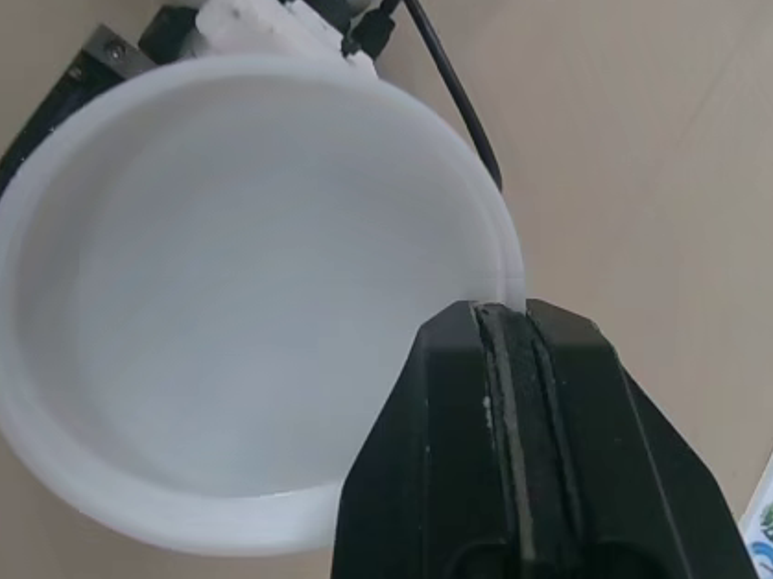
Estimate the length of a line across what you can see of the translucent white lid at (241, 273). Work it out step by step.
Actual size ~ 6.9 cm
Edges: (59, 497), (394, 87)
Size in the image = sqrt((394 - 59)**2 + (497 - 87)**2) = 529 px
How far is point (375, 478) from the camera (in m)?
0.065
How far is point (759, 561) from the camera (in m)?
0.465
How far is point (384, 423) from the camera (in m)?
0.070
